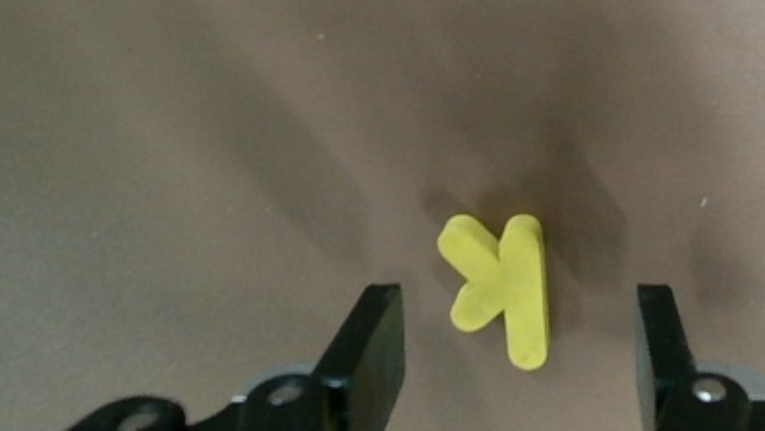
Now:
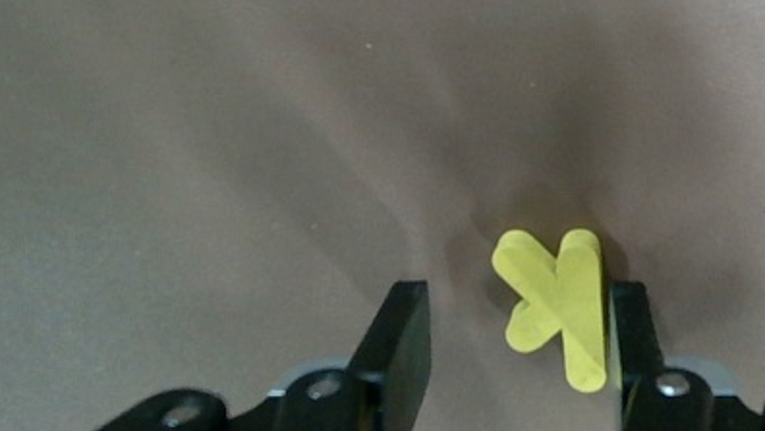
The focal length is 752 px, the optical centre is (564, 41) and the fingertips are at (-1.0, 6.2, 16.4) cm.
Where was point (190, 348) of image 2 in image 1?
[147, 326]
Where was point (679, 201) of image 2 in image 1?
[645, 191]
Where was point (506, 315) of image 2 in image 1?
[452, 296]
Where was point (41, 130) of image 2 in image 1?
[1, 114]
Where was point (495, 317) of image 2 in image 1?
[442, 298]
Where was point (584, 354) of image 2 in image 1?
[524, 333]
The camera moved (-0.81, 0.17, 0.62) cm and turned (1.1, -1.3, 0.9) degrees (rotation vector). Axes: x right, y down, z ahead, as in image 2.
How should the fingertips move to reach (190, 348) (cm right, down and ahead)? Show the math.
Same point in image 1: (147, 326)
Lens distortion: small, but the parallax is too slight for a reliable depth
Estimated depth ≈ 17.3 cm
Right of the camera ≈ -8.7 cm
Down from the camera ≈ 7.2 cm
Offset = (right, down, depth) - fingertips = (-8.7, 7.2, 17.3) - (-1.0, 6.2, 16.4) = (-7.7, 1.0, 0.9) cm
Between the fingers? no
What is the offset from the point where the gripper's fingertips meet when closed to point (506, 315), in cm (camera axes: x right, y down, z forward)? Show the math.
Same point in image 1: (452, 296)
Lens distortion: small
With the camera's turn undone = (452, 296) rotated by (-1.1, 1.3, -0.9) degrees = (473, 313)
Disparity in x = 473 - 506 = -33 px
Pixels from centre = 473 - 564 = -91 px
Depth = (focal length × move right - pixels from centre × move ahead) / disparity = (752 × (-0.81) - (-91) × 0.62) / (-33) = (-609.12 - (-56.42)) / (-33) = -552.7 / (-33) = 16.7 cm
Right of the camera = (x - centre x) × depth / focal length = (506 - 564) × 16.7 / 752 = -1.3 cm
Down from the camera = (y - centre y) × depth / focal length = (315 - 41) × 16.7 / 752 = 6.1 cm
Offset = (right, down, depth) - fingertips = (-1.3, 6.1, 16.7) - (-1.0, 6.2, 16.4) = (-0.3, -0.1, 0.3) cm
Between the fingers? yes
